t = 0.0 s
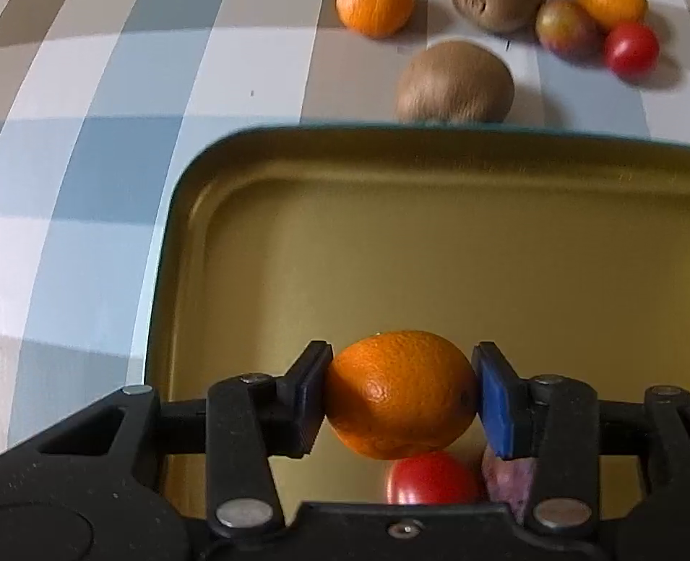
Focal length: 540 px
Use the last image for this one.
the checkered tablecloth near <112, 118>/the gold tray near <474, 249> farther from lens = The checkered tablecloth.
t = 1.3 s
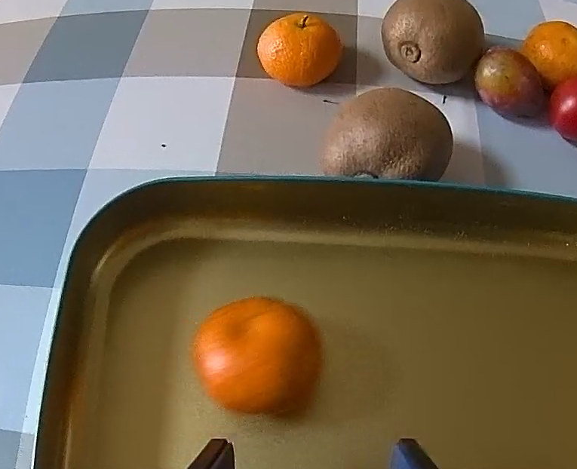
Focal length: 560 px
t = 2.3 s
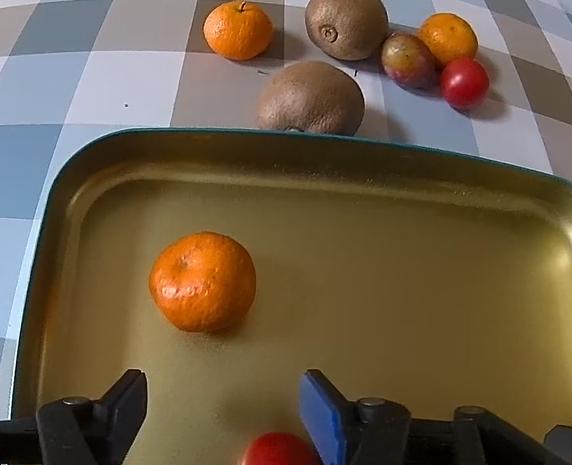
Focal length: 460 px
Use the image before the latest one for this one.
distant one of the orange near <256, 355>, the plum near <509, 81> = The plum.
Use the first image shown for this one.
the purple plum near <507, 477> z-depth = 183 millimeters.
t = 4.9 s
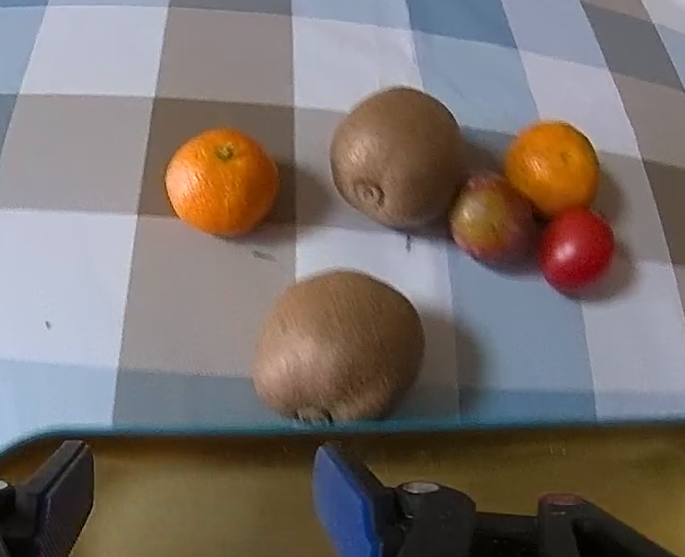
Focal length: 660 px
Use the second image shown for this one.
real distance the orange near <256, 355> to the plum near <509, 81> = 191 millimeters.
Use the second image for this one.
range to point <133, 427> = 201 millimeters.
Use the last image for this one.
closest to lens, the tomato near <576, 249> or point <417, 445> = Point <417, 445>.
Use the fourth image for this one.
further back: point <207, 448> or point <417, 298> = Point <417, 298>.
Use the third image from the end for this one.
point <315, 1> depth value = 337 millimeters.
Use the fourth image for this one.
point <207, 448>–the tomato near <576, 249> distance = 167 millimeters.
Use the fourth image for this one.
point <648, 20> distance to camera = 409 millimeters.
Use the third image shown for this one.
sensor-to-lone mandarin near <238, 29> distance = 258 millimeters.
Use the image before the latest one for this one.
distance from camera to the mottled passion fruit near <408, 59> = 267 millimeters.
